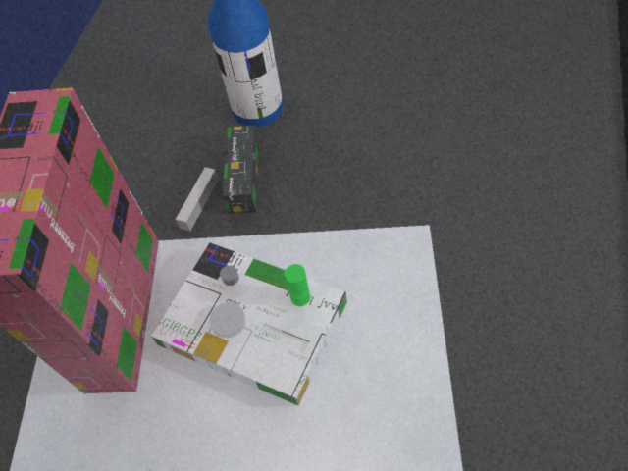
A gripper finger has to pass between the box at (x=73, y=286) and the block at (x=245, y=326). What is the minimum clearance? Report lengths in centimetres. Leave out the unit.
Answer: 1.5
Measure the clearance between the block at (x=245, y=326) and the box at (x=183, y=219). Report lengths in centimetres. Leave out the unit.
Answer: 4.4
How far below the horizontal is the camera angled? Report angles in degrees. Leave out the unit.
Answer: 57
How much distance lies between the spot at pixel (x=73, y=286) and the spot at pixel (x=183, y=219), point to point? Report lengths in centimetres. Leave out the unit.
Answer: 22.6
